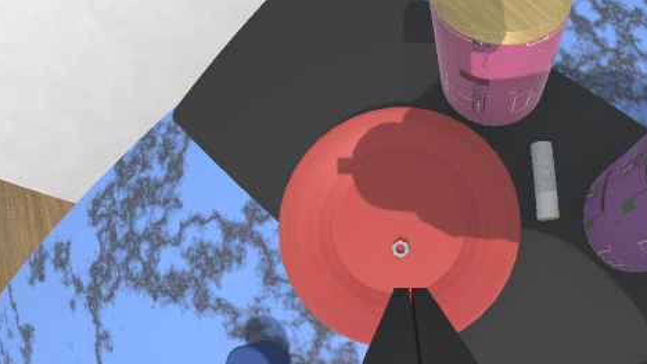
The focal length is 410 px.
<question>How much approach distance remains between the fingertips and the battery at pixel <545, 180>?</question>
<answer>98mm</answer>
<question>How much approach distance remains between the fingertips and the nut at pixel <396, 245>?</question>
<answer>103mm</answer>
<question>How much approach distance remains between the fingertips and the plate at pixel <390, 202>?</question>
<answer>120mm</answer>
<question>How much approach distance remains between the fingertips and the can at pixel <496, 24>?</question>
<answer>43mm</answer>
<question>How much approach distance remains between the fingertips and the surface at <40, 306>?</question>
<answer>135mm</answer>
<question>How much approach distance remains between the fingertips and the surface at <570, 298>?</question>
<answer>74mm</answer>
